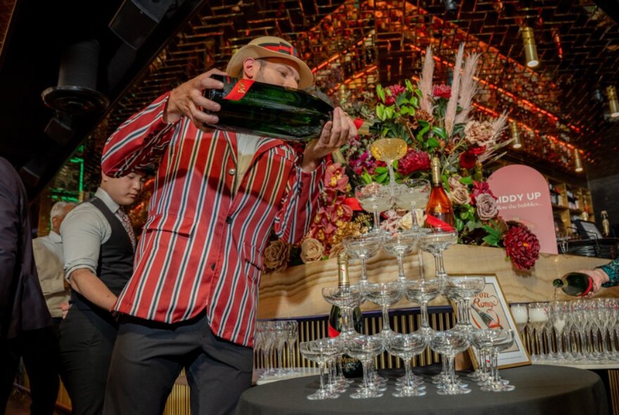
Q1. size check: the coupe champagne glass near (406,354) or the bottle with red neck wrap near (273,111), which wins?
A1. the bottle with red neck wrap

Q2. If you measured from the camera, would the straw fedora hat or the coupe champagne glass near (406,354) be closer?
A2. the coupe champagne glass

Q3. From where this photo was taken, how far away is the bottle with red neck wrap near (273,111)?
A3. 2.06 m

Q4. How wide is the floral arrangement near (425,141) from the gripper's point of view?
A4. 1.11 m

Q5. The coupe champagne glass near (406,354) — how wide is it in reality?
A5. 0.09 m

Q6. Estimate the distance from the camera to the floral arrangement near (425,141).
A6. 3.03 m

